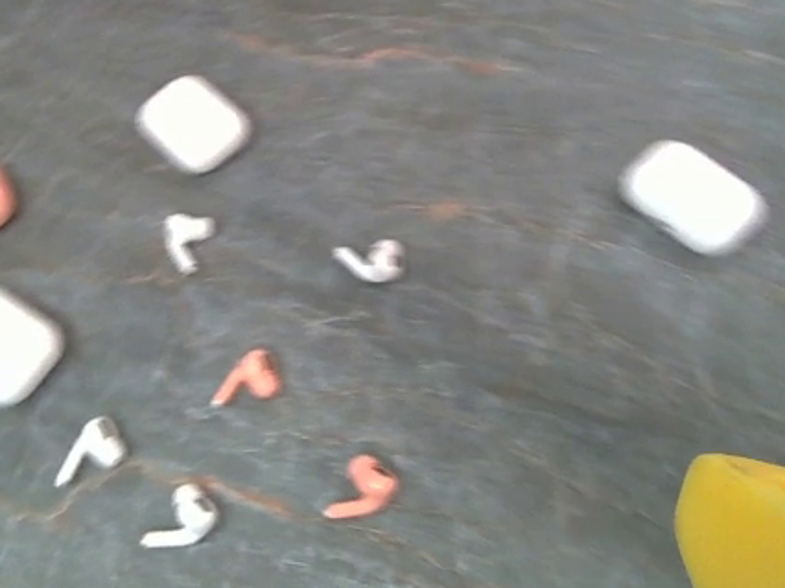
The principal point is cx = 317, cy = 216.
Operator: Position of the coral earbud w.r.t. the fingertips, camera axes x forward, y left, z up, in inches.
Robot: 8.2, -0.7, -3.0
